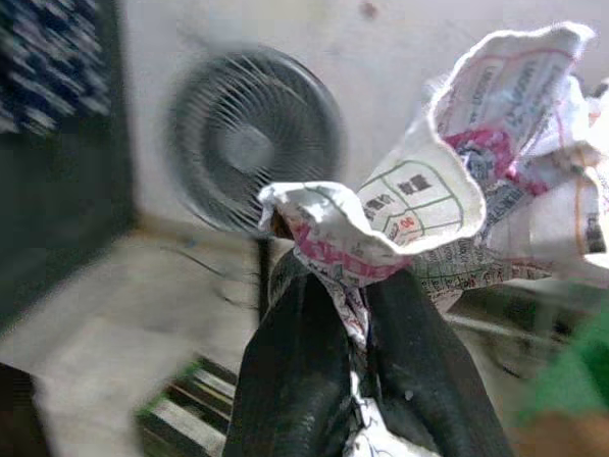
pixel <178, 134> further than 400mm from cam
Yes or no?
yes

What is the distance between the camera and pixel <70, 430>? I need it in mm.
roughly 853mm

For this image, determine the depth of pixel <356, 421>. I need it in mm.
roughly 58mm

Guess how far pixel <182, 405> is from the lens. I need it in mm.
roughly 793mm

